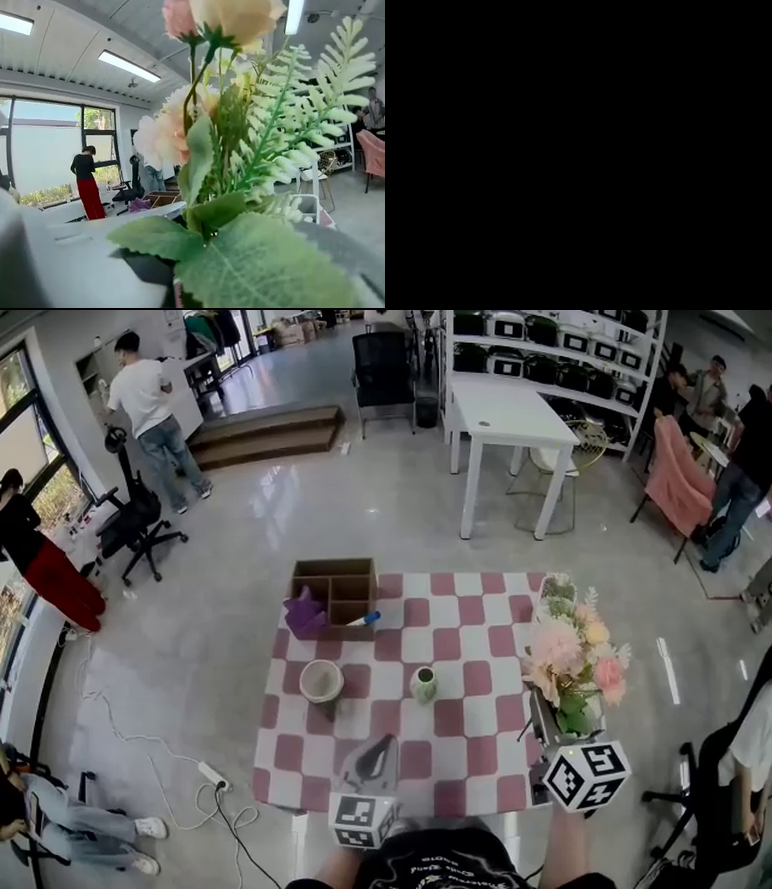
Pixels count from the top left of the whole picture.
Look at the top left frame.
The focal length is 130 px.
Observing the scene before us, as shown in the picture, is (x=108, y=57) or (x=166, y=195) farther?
(x=108, y=57)

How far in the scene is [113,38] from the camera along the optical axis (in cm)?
119.3

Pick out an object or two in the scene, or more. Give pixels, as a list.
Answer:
- broad green leaf (273, 288)
- flowers (231, 5)

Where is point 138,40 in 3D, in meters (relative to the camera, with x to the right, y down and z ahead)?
(-0.891, -1.670, 1.421)

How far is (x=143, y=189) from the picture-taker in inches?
94.71

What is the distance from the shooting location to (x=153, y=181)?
2.89 m

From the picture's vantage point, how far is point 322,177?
100.2 centimetres

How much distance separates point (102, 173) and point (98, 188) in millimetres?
524

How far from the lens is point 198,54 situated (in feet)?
6.60

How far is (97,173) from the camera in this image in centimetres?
292.0

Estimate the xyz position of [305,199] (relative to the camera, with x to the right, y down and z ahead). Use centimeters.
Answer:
(33.6, 15.0, 28.5)

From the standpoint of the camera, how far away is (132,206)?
512 mm

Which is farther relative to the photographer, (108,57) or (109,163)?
(109,163)

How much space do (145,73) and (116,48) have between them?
2.234 feet

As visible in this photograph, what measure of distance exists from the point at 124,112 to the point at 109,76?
1217 mm

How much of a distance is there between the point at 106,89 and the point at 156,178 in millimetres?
2564

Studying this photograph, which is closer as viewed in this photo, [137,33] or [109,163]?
[137,33]

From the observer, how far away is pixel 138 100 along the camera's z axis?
12.078 feet
